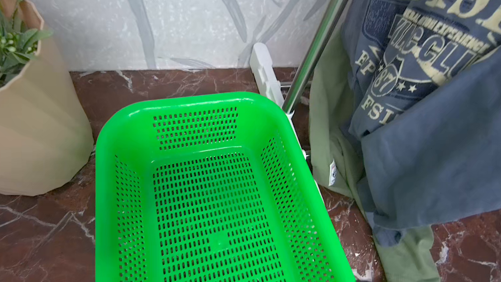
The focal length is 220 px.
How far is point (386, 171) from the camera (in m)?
0.294
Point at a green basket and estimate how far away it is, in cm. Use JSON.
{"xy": [216, 234], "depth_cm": 34.2}
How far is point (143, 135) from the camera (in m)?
0.335
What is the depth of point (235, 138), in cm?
40.6
